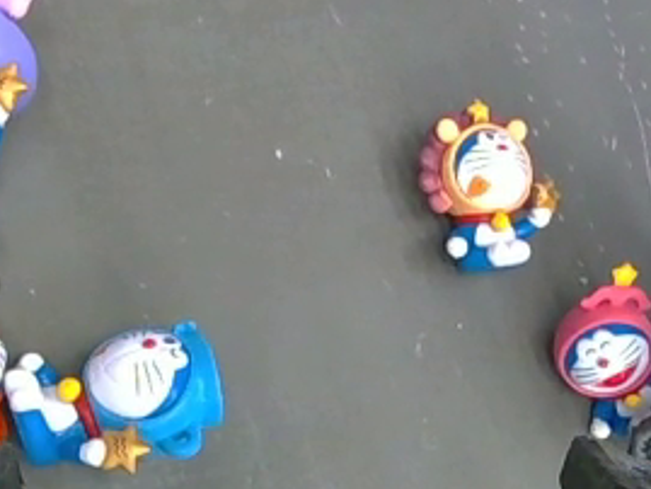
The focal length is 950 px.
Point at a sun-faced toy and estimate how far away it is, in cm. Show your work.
Position in the image: (480, 185)
Edges: (454, 117), (519, 263)
Size in the image = sqrt((519 - 454)**2 + (263 - 117)**2) = 160 px
True size ~ 4.7 cm
Depth = focal length * true size / size in the image = 950 * 4.7 / 160 = 27.9 cm
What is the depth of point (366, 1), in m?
0.30
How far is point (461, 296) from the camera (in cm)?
28.4
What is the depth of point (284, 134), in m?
0.27
